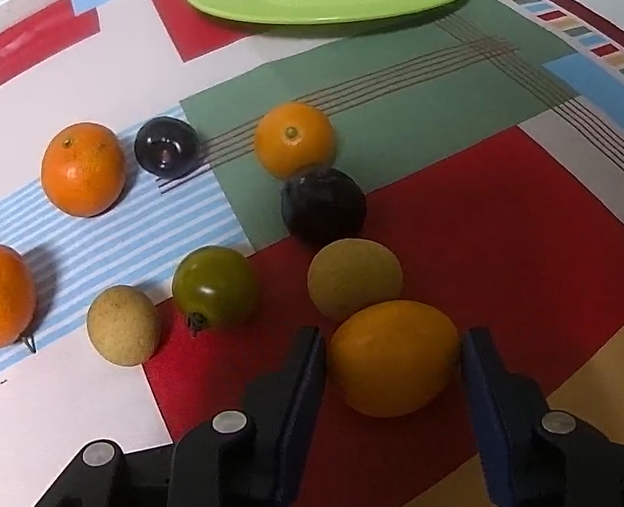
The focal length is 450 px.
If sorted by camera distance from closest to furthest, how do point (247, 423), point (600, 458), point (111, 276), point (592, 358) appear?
point (600, 458)
point (247, 423)
point (592, 358)
point (111, 276)

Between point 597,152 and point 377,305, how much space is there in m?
0.142

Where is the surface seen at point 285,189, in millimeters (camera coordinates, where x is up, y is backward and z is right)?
(22, -155, -9)

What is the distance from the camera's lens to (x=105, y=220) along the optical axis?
18.3cm

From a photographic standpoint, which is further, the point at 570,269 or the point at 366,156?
the point at 366,156

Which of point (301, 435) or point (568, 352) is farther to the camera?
point (568, 352)

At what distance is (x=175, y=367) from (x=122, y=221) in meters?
0.072

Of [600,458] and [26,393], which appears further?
[26,393]

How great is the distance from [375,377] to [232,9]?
232 millimetres

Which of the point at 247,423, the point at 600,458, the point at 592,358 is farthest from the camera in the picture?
the point at 592,358

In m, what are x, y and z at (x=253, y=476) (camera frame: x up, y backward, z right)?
(-0.038, -0.071, -0.011)

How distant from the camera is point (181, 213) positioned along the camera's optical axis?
0.180 meters

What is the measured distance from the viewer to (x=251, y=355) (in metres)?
0.145

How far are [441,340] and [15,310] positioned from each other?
0.146 meters

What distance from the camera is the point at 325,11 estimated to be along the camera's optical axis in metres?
0.241

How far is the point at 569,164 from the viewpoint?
174 mm

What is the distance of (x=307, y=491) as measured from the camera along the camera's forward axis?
119mm

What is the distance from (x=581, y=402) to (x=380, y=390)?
0.071 metres

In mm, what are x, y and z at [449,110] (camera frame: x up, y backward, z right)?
(68, -199, 64)

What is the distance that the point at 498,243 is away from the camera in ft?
0.514

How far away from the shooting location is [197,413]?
0.444 feet

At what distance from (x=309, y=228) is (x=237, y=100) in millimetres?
101

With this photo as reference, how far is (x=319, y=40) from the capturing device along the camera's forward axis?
0.243m
